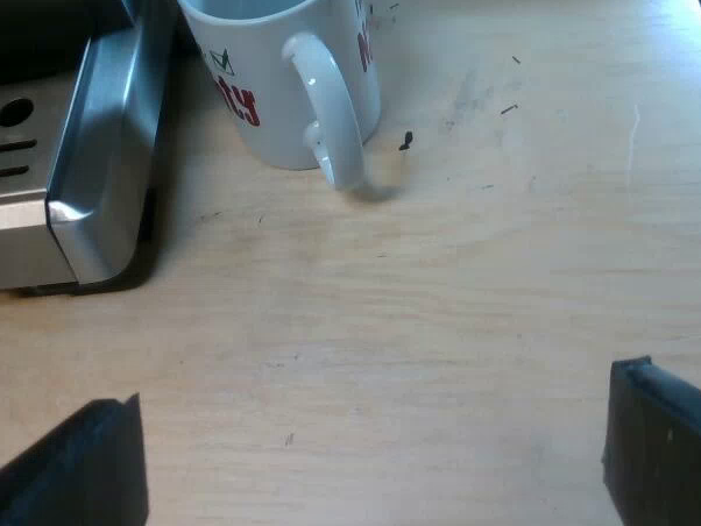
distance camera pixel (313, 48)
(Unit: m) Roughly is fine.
0.30 metres
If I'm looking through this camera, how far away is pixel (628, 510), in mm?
103 millimetres
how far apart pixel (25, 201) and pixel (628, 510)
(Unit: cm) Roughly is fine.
29 centimetres
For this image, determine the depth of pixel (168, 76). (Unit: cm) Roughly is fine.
44 centimetres
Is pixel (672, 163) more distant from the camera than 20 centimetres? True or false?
True
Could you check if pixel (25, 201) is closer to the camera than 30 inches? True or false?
True
